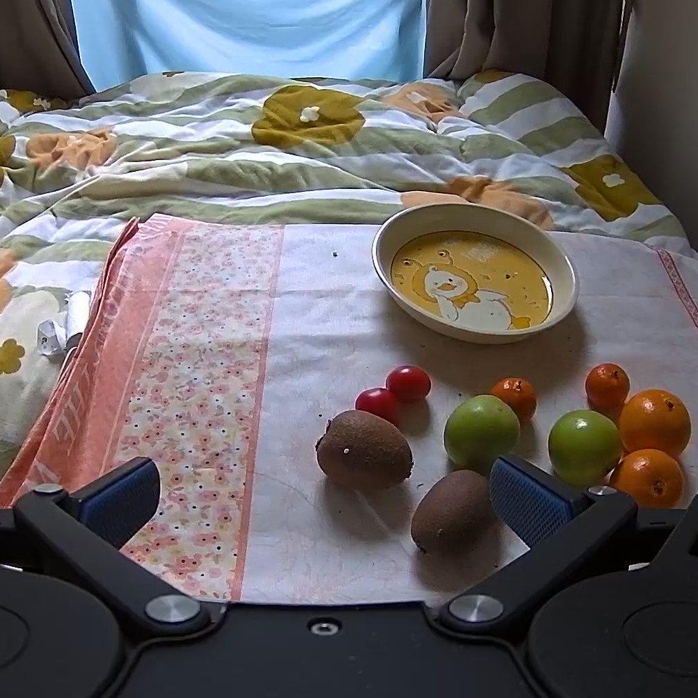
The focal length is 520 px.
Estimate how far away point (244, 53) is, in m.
1.452
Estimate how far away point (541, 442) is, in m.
0.359
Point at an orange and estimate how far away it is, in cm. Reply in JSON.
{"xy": [652, 476], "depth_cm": 28.4}
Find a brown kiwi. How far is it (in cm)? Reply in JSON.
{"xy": [365, 452], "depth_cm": 31.6}
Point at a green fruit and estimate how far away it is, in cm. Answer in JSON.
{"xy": [483, 427], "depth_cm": 32.5}
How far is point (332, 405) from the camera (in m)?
0.387
